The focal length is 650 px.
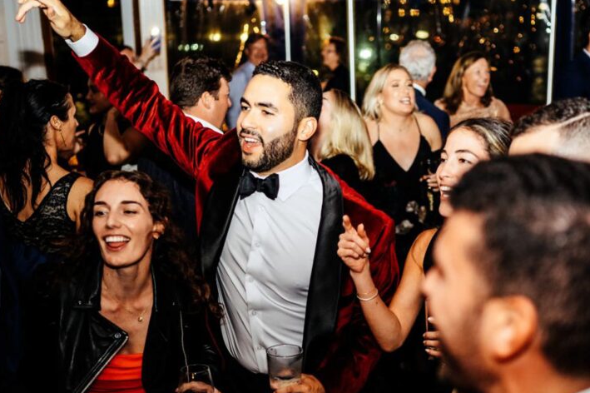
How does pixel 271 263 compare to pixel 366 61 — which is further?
pixel 366 61

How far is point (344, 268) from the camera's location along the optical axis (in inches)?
86.5

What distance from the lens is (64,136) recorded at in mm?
3057

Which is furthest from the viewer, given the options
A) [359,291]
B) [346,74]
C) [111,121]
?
[346,74]

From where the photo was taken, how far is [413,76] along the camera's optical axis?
5197 mm

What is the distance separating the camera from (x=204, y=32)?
718 centimetres

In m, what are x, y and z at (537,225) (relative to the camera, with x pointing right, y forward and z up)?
(0.32, 0.84, -0.04)

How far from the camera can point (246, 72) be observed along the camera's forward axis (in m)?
6.33

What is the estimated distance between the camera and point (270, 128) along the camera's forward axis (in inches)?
89.7

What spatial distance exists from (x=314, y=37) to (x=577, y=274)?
757 cm

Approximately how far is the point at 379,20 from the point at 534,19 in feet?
6.16

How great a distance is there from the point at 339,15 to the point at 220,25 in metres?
1.53

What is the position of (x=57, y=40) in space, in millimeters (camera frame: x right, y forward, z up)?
(-1968, 5613, 1297)

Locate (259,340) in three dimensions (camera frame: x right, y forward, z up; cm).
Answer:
(-12, 225, -50)

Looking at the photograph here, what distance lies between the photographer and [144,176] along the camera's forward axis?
93.9 inches

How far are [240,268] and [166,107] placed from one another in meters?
0.82

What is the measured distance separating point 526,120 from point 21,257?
173cm

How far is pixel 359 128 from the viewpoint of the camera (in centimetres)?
381

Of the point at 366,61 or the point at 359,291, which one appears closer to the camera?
the point at 359,291

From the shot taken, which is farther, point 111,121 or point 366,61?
point 366,61

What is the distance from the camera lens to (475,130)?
2074 mm

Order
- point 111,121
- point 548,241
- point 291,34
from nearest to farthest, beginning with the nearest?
point 548,241
point 111,121
point 291,34

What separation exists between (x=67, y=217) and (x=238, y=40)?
514 cm
